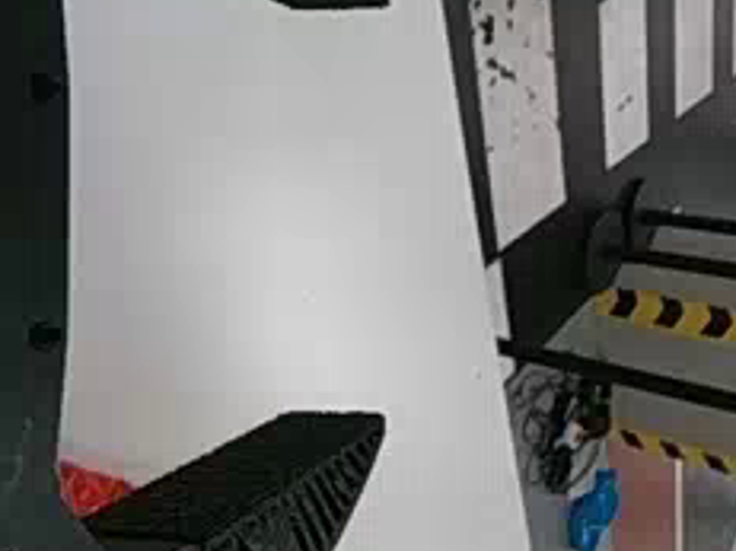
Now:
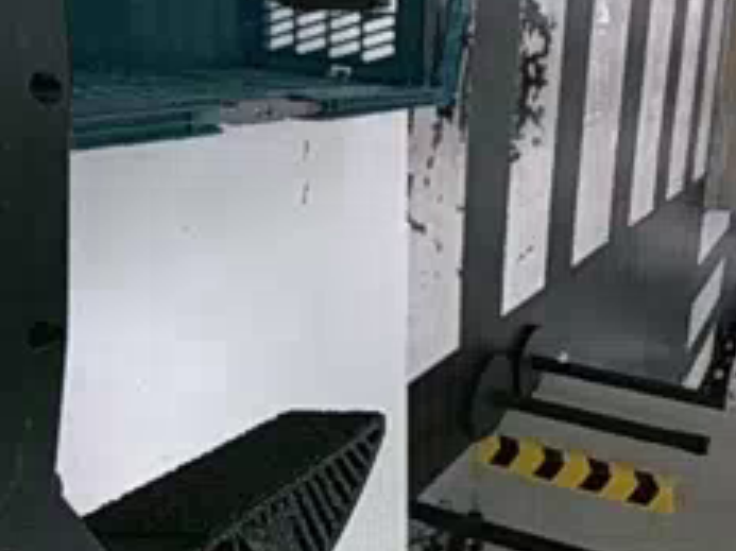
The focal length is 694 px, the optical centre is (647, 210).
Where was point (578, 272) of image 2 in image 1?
[683, 123]
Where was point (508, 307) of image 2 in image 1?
[612, 160]
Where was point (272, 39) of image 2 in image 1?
out of view
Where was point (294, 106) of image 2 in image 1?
out of view
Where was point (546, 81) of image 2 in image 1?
out of view
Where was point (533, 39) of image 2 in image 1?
out of view
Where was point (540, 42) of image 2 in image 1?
out of view
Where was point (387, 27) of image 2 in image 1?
out of view
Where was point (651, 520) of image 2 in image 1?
out of view
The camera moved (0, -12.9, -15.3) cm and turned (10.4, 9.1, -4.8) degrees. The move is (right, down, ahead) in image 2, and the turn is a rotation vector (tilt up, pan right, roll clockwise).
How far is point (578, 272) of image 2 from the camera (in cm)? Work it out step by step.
Same point in image 1: (683, 123)
Lens distortion: small
Without the rotation = (683, 123) rotated by (-10.4, -9.1, 4.8) degrees = (574, 248)
Disparity in y = 248 - 272 = -24 px
Pixels from centre = 248 - 210 = 38 px
Depth = (focal length * move down - pixels from centre * move ahead) / disparity = (694 * (-12.9) - 38 * (-15.3)) / (-24) = (-8952.6 - (-581.4)) / (-24) = -8371.2 / (-24) = 348.8 cm
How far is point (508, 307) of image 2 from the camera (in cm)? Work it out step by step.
Same point in image 1: (612, 160)
Lens distortion: small
Without the rotation = (612, 160) rotated by (-10.4, -9.1, 4.8) degrees = (498, 279)
Disparity in y = 279 - 307 = -28 px
Pixels from centre = 279 - 210 = 69 px
Depth = (focal length * move down - pixels from centre * move ahead) / disparity = (694 * (-12.9) - 69 * (-15.3)) / (-28) = (-8952.6 - (-1055.7)) / (-28) = -7896.9 / (-28) = 282.0 cm
